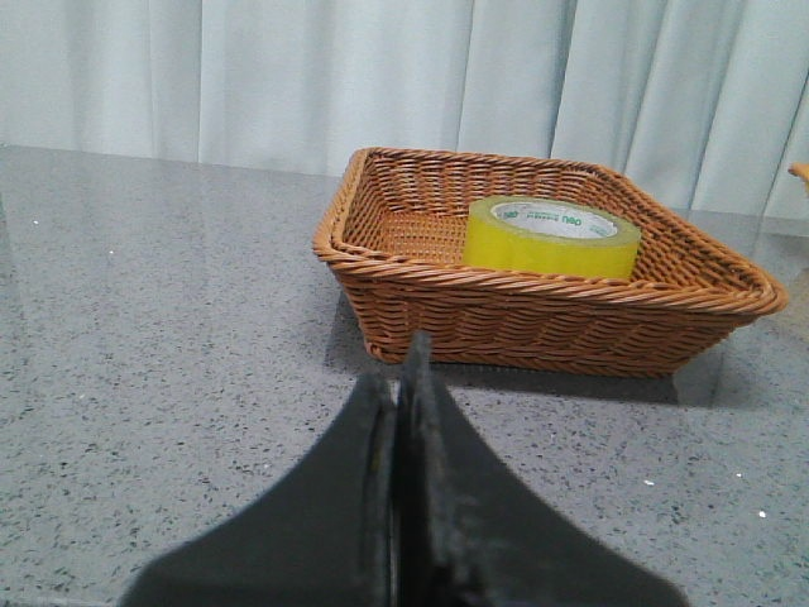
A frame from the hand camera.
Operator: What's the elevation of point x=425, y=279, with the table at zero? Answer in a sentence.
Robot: Its height is 6.4 cm.
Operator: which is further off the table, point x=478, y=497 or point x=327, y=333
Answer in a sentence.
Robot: Point x=478, y=497 is higher.
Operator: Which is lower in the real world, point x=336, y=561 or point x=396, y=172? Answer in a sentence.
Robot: Point x=396, y=172 is lower.
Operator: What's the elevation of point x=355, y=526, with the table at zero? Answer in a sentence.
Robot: It's 12.0 cm up.
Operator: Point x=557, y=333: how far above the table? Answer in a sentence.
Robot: Its height is 3.4 cm.
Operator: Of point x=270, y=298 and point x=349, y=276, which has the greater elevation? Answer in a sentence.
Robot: Point x=349, y=276 is higher.
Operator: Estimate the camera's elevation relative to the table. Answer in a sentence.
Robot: The camera is at 16.6 cm.
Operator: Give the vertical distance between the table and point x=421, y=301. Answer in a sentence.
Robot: It's 4.8 cm up.
